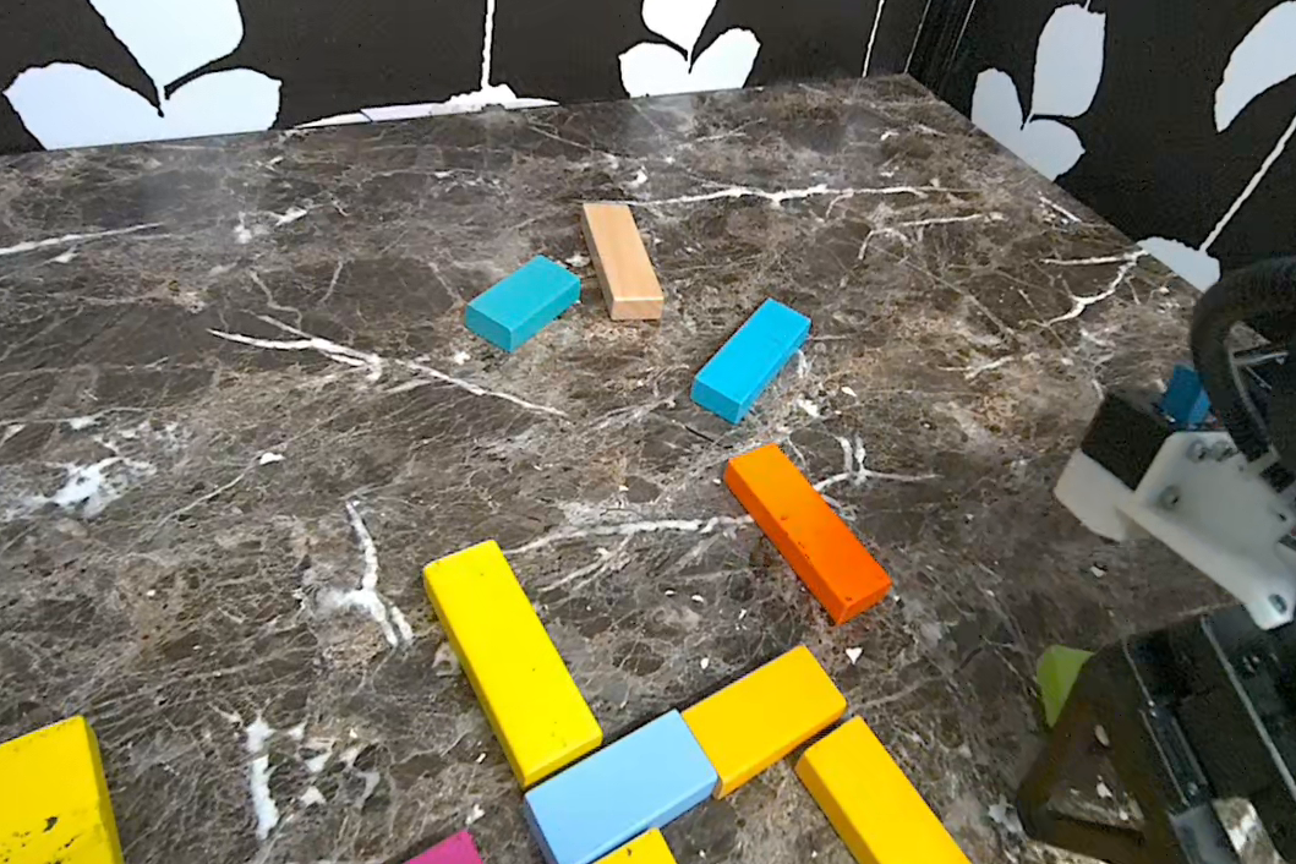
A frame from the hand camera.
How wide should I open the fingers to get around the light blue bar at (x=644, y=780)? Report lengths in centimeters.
3.0 centimeters
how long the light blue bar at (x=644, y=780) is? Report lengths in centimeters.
6.0 centimeters
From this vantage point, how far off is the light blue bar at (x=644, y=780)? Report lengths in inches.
11.1 inches
